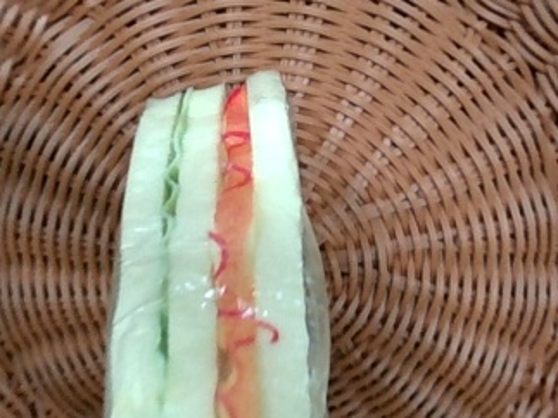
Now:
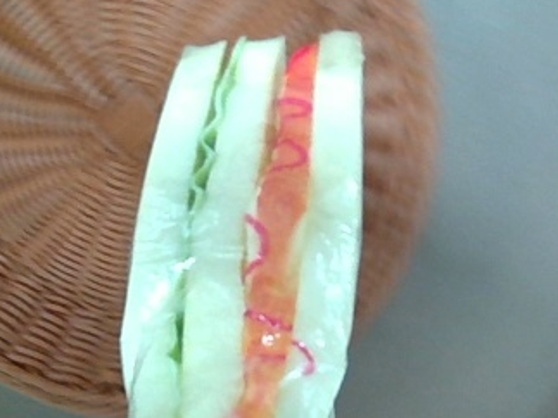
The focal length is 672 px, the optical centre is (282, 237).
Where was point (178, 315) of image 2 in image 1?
moved
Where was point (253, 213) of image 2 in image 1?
moved
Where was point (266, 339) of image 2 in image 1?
moved
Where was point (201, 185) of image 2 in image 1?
moved
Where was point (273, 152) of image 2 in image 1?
moved
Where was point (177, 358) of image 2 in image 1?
moved
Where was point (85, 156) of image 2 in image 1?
hidden
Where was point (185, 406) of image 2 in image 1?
moved
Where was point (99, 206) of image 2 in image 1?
hidden
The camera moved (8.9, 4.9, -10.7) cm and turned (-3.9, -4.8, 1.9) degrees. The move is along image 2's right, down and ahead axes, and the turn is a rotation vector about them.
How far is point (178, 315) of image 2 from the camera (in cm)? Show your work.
Match in image 1: it moved, so can't triangulate
Depth ≈ 13.4 cm
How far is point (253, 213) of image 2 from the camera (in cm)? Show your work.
Match in image 1: it moved, so can't triangulate
Depth ≈ 14.1 cm
